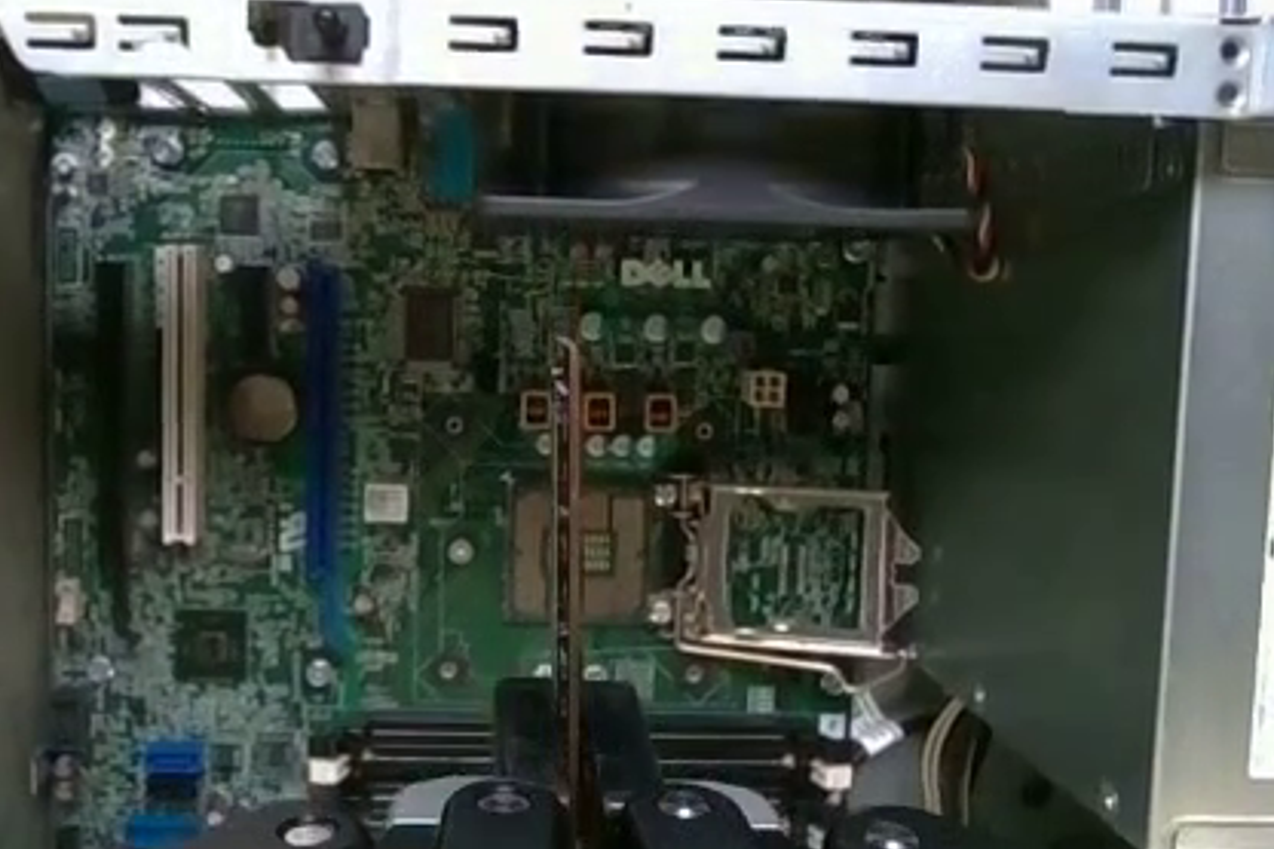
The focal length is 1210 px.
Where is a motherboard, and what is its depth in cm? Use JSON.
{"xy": [304, 341], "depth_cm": 35.8}
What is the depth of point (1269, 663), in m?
0.226
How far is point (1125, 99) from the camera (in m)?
0.201
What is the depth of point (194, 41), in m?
0.196
